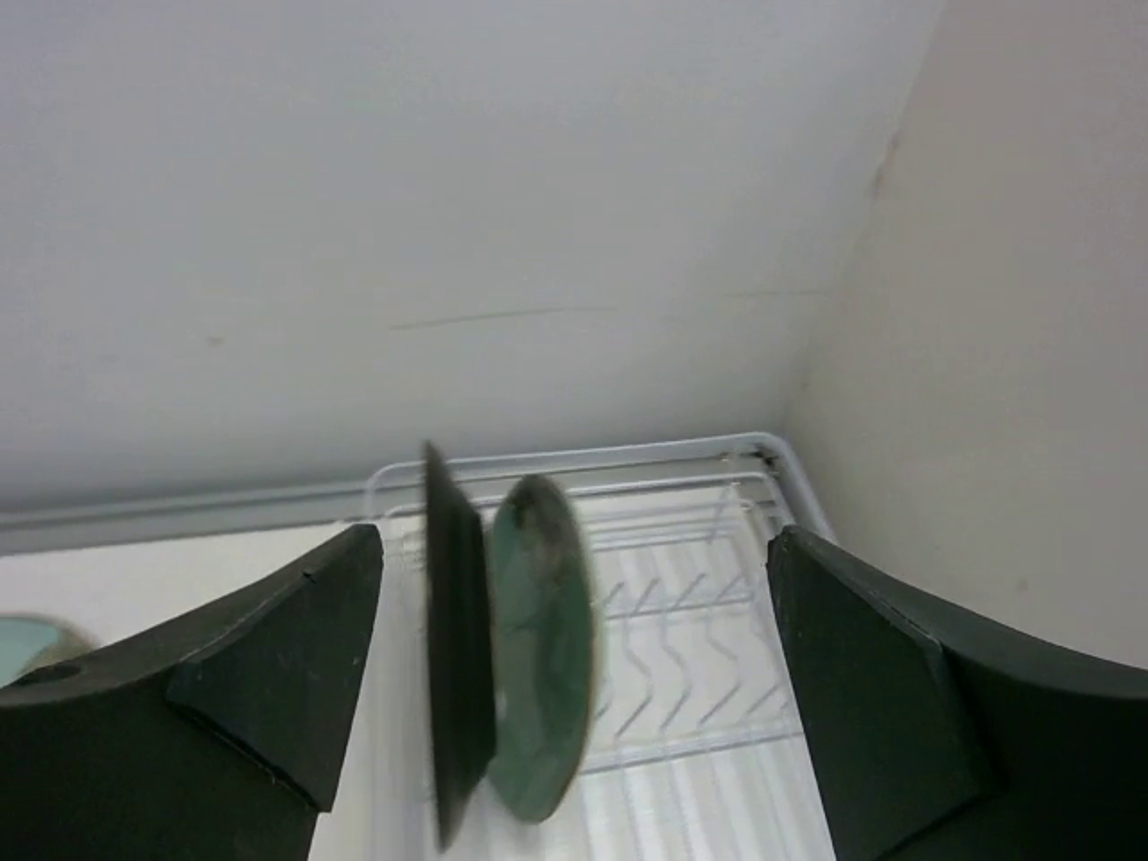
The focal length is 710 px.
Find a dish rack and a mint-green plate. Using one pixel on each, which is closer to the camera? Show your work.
Dish rack: pixel (695, 766), depth ≈ 47.8 cm
Mint-green plate: pixel (544, 626), depth ≈ 38.8 cm
Depths: 38.8 < 47.8
Closer to the camera: mint-green plate
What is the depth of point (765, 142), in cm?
48.4
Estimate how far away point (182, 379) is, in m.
0.530
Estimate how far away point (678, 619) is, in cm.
55.0
